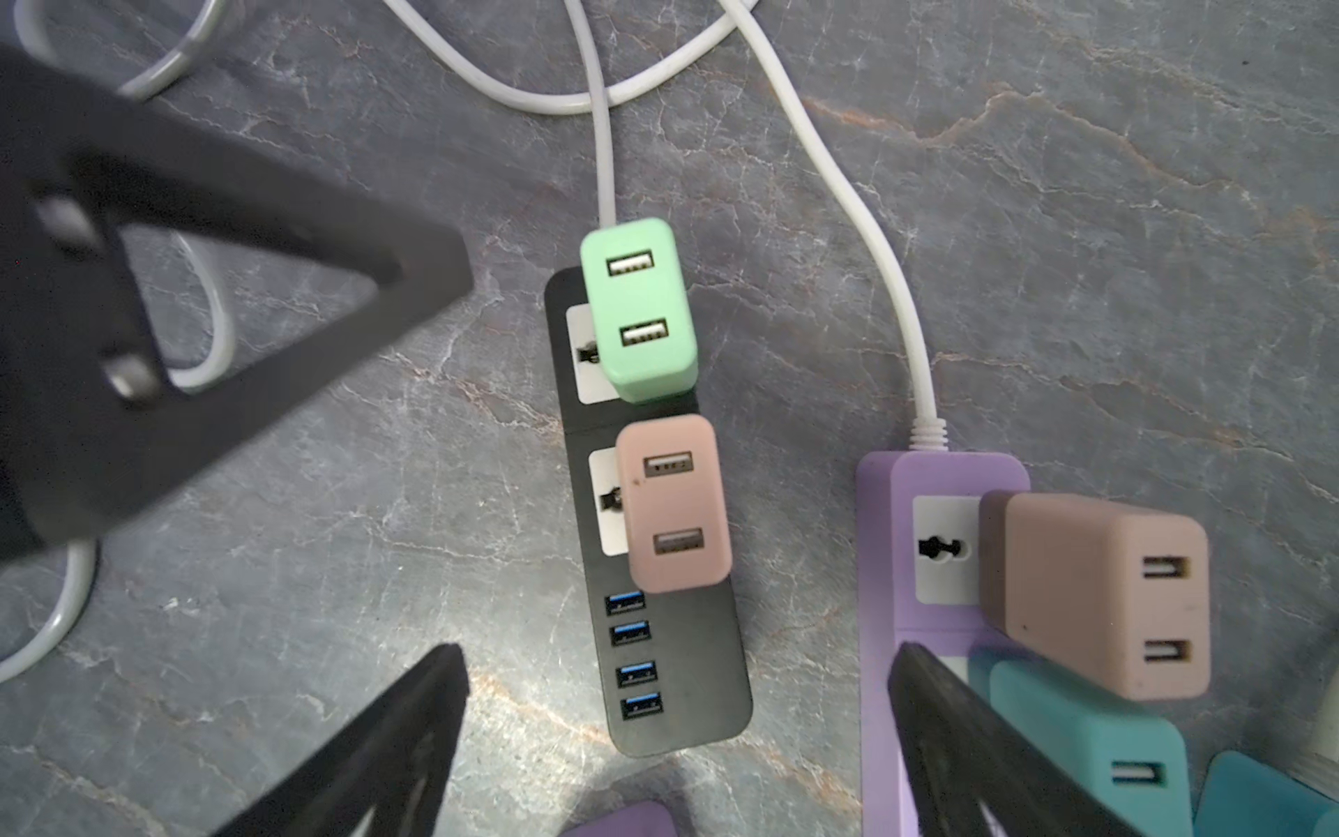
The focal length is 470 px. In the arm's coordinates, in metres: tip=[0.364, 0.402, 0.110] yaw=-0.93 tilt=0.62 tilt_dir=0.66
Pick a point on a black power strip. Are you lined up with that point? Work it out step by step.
Black power strip: at (681, 702)
Spot straight below the gripper: (673, 593)
Gap right in the image ~ 0.003 m
Gap up in the image ~ -0.033 m
Image right, in the arm's axes = (cos(yaw), sin(yaw)) = (cos(-0.93), sin(-0.93)) = (0.598, -0.802)
Image up, in the arm's axes = (-sin(yaw), cos(yaw)) = (0.802, 0.598)
Move = gap right * image right + gap up * image up = 0.003 * (0.598, -0.802) + (-0.033) * (0.802, 0.598) = (-0.025, -0.022) m
Goal = tip + move = (0.364, 0.402) + (-0.025, -0.022) = (0.339, 0.380) m
Length of the move = sqrt((-0.025)**2 + (-0.022)**2) = 0.033 m
Lined up (within 0.02 m)? 0.033 >= 0.02, so no
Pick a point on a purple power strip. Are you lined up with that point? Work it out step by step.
Purple power strip: at (895, 478)
Spot straight below the gripper: (673, 593)
Gap right in the image ~ 0.078 m
Gap up in the image ~ 0.036 m
Image right, in the arm's axes = (cos(yaw), sin(yaw)) = (cos(-0.93), sin(-0.93)) = (0.598, -0.802)
Image up, in the arm's axes = (-sin(yaw), cos(yaw)) = (0.802, 0.598)
Move = gap right * image right + gap up * image up = 0.078 * (0.598, -0.802) + 0.036 * (0.802, 0.598) = (0.076, -0.041) m
Goal = tip + move = (0.364, 0.402) + (0.076, -0.041) = (0.440, 0.361) m
Length of the move = sqrt(0.076**2 + (-0.041)**2) = 0.086 m
Lined up (within 0.02 m)? 0.086 >= 0.02, so no
